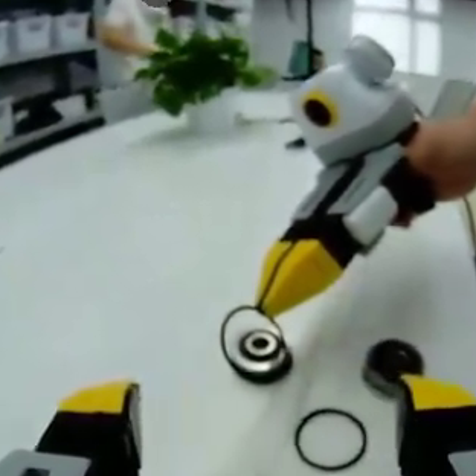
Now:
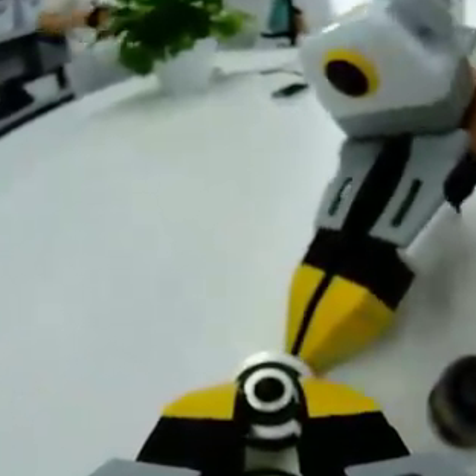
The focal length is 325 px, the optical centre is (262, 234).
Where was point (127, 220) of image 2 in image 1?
[166, 240]
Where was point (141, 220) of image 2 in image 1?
[177, 241]
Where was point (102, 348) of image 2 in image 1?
[151, 321]
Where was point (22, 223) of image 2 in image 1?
[75, 233]
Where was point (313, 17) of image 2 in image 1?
[333, 60]
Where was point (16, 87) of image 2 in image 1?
[45, 103]
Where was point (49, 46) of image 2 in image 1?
[80, 67]
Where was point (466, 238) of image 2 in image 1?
[416, 269]
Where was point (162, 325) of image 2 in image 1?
[194, 309]
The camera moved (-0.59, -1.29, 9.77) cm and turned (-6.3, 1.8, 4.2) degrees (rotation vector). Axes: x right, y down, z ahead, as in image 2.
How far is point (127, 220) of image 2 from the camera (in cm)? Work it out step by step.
In image 1: (166, 240)
Lens distortion: too large to triangulate
Depth ≈ 26.8 cm
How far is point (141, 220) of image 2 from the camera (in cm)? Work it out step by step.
In image 1: (177, 241)
Lens distortion: too large to triangulate
Depth ≈ 26.6 cm
